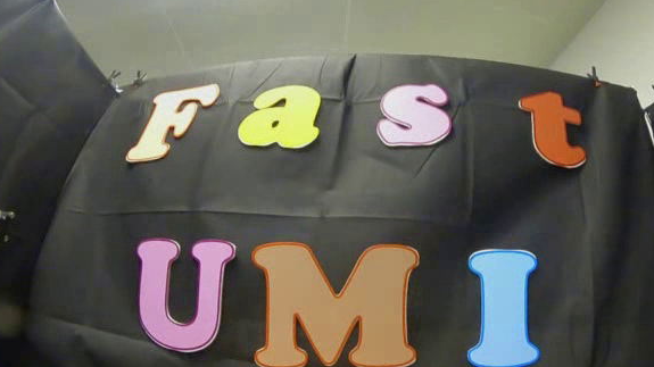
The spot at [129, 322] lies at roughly 80.8 cm from the camera.
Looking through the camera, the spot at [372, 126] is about 104.7 cm away.
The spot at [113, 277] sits 89.1 cm from the camera.
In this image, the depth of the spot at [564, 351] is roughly 60.3 cm.
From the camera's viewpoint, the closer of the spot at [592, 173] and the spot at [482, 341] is the spot at [482, 341].
